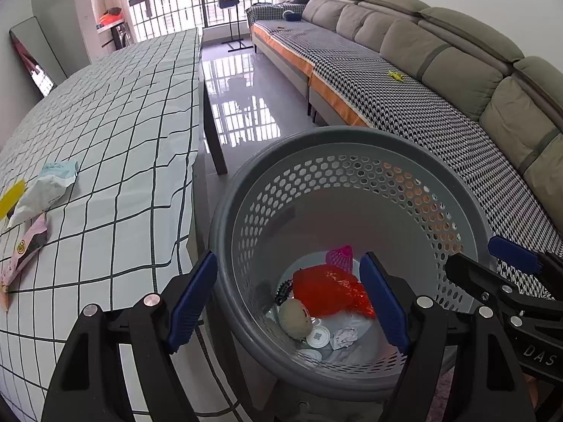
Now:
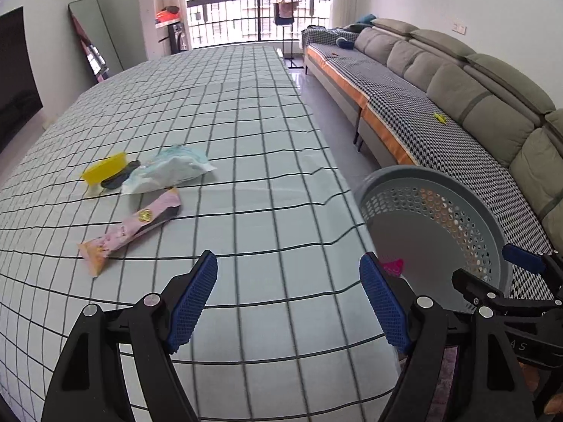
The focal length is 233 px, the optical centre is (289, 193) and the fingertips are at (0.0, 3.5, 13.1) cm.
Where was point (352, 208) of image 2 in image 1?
[185, 210]
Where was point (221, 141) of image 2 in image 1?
[97, 146]
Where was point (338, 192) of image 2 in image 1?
[180, 186]
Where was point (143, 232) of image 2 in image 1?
[23, 264]
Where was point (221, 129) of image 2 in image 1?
[102, 131]
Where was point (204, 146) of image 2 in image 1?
[82, 156]
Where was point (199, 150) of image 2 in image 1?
[73, 162]
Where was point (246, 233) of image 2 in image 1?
[88, 256]
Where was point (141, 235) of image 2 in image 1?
[24, 267]
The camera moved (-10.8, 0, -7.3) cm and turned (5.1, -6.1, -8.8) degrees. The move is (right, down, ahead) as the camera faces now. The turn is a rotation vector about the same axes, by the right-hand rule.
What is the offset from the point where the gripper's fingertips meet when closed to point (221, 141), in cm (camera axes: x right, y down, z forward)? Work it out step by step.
Same point in image 1: (97, 146)
Lens distortion: too large to triangulate
Estimated depth ~ 31.1 cm
Right of the camera ~ -9.5 cm
Down from the camera ~ -7.2 cm
Offset = (right, down, depth) - fingertips = (-9.5, -7.2, 31.1) - (0.0, 3.5, 13.1) = (-9.5, -10.7, 18.0) cm
Between the fingers? no
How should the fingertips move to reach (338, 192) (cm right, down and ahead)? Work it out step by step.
Same point in image 1: (180, 186)
Lens distortion: small
Without the rotation = (180, 186) rotated by (-5.1, 6.1, 8.8) degrees = (210, 193)
Shift in x = 210 - 338 = -128 px
Pixels from centre = 210 - 289 = -79 px
Depth = (focal length * move right - pixels from centre * move ahead) / shift = (233 * (-10.8) - (-79) * (-7.3)) / (-128) = (-2516.4 - 576.7) / (-128) = -3093.1 / (-128) = 24.2 cm
Right of the camera = (x - centre x) * depth / focal length = (338 - 289) * 24.2 / 233 = 5.1 cm
Down from the camera = (y - centre y) * depth / focal length = (192 - 193) * 24.2 / 233 = -0.1 cm
Offset = (right, down, depth) - fingertips = (5.1, -0.1, 24.2) - (0.0, 3.5, 13.1) = (5.1, -3.6, 11.1) cm
Between the fingers? no
